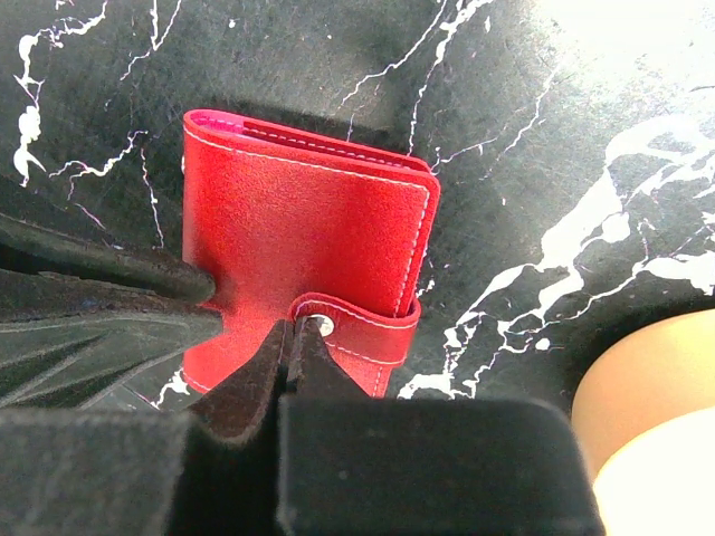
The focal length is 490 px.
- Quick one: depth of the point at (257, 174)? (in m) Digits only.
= 0.133
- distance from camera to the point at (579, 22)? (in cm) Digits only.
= 11.9
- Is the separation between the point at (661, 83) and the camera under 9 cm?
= No.
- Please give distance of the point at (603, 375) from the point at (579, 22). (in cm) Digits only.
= 9.3
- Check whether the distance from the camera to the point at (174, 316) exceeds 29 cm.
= No.
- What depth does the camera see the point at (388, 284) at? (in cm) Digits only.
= 14.1
